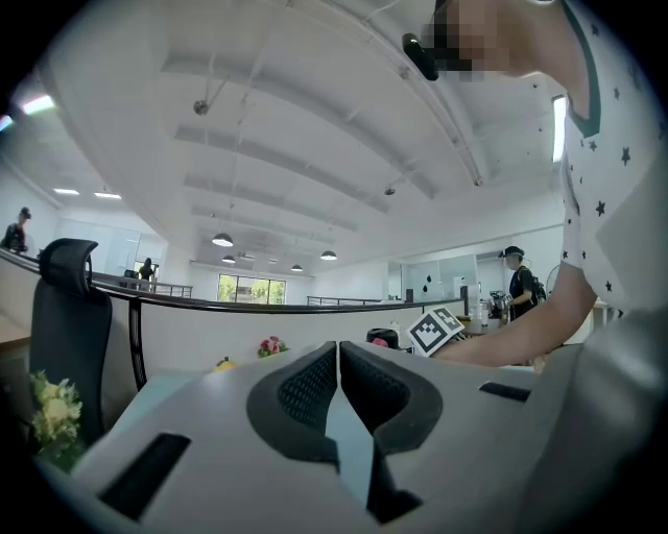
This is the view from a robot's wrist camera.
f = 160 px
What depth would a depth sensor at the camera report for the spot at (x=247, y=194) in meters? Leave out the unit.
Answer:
3.70
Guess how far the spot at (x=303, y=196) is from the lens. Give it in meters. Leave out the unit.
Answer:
4.13
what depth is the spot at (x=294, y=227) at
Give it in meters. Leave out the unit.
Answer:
5.58
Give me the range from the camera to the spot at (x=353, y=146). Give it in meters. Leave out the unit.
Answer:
2.49
